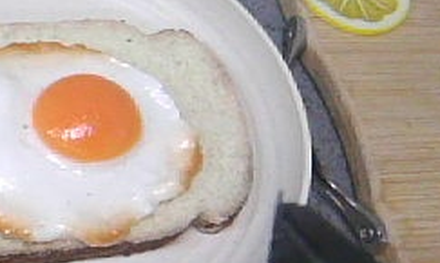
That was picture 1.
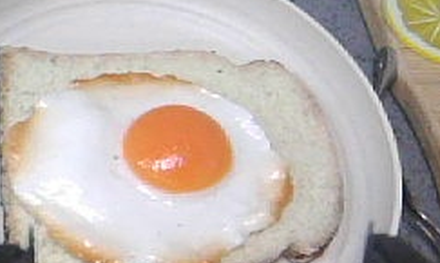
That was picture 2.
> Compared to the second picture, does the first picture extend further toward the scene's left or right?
Right
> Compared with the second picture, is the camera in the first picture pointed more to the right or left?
Right
